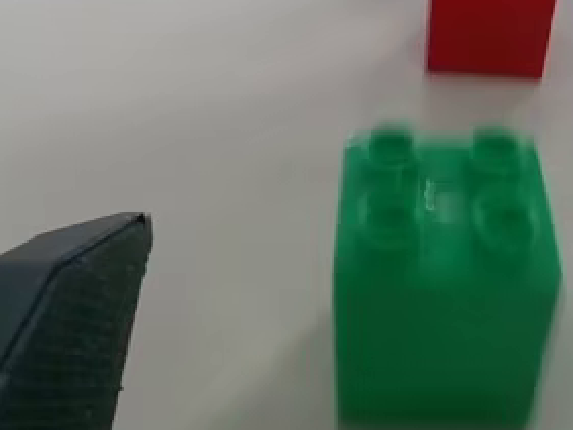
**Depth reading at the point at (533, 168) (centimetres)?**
11.9 centimeters.

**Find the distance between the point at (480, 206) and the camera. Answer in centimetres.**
11.3 centimeters.

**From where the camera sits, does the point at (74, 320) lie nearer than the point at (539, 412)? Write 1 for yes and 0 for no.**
1

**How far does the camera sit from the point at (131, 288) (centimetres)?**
9.8 centimeters.

